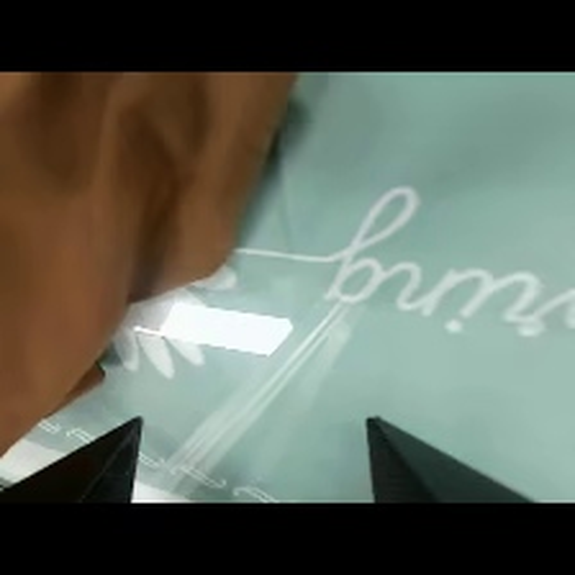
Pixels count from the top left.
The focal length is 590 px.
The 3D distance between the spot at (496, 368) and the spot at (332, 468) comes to 9 centimetres.
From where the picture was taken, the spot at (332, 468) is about 24 centimetres away.
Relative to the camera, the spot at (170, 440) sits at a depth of 29 centimetres.
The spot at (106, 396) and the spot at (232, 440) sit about 8 centimetres from each other.
